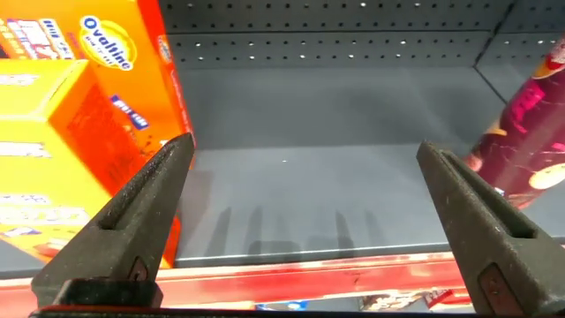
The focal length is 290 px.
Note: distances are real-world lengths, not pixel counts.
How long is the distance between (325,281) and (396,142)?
18.7 cm

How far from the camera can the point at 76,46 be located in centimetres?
20.9

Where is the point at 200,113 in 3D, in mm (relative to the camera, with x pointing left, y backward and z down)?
(107, -365, -62)

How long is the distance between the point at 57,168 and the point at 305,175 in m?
0.22

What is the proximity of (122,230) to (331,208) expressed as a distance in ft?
0.76

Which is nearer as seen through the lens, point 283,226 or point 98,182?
point 98,182

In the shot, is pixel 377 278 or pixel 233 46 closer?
pixel 377 278

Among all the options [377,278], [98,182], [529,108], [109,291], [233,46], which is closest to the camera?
[109,291]

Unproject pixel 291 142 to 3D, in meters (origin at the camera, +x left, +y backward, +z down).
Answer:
(-0.008, -0.341, -0.023)

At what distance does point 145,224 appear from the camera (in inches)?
3.20

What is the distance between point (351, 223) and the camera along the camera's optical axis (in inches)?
10.97

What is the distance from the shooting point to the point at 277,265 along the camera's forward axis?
25.0 cm

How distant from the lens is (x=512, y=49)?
43.0 centimetres

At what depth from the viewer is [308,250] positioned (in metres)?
0.26

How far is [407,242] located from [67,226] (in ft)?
0.88

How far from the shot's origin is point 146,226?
0.267 ft

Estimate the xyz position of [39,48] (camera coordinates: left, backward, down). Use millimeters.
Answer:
(182, -208, -84)

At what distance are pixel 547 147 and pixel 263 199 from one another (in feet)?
0.77

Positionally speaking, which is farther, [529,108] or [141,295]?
[529,108]

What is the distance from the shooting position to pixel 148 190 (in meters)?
0.09

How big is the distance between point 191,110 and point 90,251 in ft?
1.05

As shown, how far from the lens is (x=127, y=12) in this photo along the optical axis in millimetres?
194

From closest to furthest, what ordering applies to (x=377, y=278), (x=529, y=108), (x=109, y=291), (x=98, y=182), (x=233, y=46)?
(x=109, y=291) < (x=98, y=182) < (x=529, y=108) < (x=377, y=278) < (x=233, y=46)
